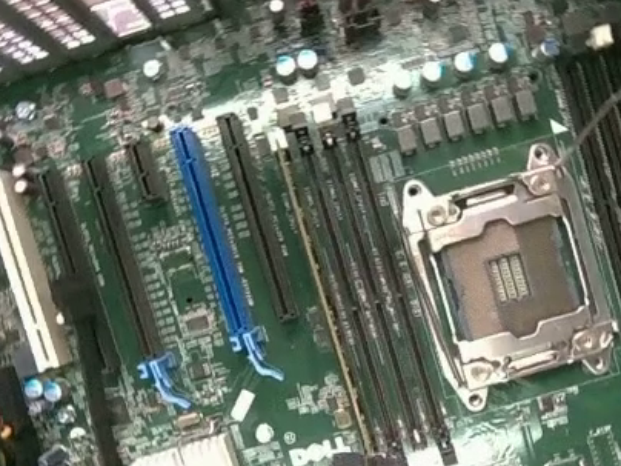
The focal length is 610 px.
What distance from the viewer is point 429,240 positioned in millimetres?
256

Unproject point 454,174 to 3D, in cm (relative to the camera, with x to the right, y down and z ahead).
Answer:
(6.2, -2.5, 26.1)

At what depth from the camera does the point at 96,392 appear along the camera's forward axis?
10.15 inches

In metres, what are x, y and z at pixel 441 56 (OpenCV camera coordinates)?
(0.057, -0.075, 0.264)

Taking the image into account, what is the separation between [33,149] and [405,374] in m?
0.191

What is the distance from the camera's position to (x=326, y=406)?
0.261 meters

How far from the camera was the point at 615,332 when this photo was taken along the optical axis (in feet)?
0.833

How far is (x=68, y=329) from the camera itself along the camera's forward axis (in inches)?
10.50

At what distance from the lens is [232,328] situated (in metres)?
0.255

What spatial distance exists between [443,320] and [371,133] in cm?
8.7

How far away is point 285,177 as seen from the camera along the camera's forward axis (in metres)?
0.259

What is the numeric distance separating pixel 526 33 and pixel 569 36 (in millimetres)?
18

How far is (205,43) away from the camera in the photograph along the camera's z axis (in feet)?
0.891

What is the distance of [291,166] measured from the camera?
0.861 feet

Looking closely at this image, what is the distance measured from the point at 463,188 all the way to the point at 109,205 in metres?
0.153

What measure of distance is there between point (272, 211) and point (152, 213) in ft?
0.174

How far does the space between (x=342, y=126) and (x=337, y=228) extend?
42mm

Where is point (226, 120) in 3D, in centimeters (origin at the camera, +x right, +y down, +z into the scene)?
(-3.5, -4.7, 26.1)
